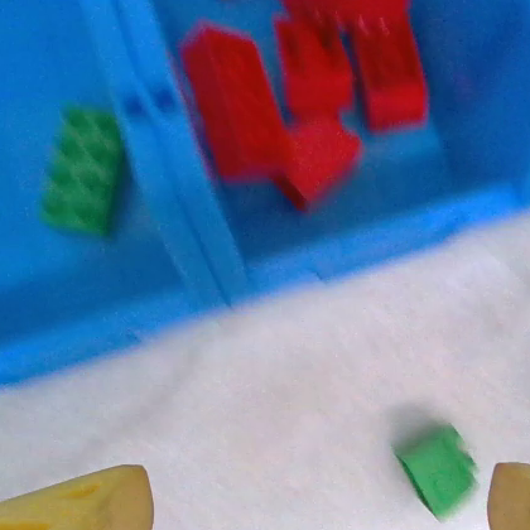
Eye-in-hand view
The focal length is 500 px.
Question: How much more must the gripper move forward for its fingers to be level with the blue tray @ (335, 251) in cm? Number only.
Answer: 13.9

